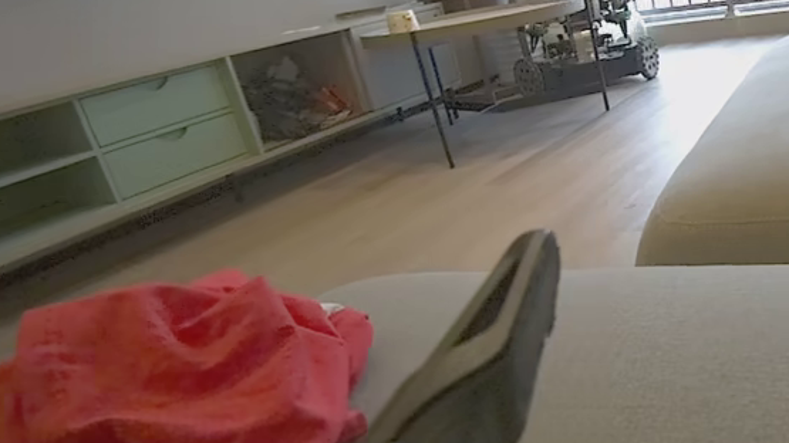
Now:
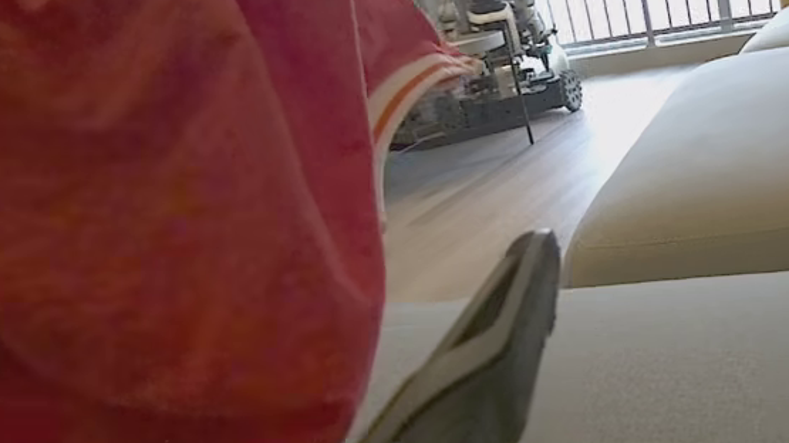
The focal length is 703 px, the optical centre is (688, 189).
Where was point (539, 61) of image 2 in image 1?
[617, 27]
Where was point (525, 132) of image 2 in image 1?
[601, 98]
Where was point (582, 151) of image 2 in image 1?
[657, 120]
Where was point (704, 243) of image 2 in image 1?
out of view
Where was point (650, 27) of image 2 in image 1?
out of view
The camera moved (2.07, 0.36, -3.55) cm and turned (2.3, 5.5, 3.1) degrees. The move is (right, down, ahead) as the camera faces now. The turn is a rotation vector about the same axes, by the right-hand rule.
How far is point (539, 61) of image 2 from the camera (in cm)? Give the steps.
Match in image 1: (617, 27)
Lens distortion: small
Without the rotation = (617, 27) rotated by (-2.3, -5.5, -3.1) degrees = (541, 60)
Disparity in x = 541 - 539 = 2 px, too small to triangulate
Estimated depth ≈ 330.6 cm
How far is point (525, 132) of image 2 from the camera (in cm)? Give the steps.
Match in image 1: (601, 98)
Lens distortion: small
Without the rotation = (601, 98) rotated by (-2.3, -5.5, -3.1) degrees = (528, 132)
Disparity in x = 528 - 525 = 3 px, too small to triangulate
Estimated depth ≈ 306.5 cm
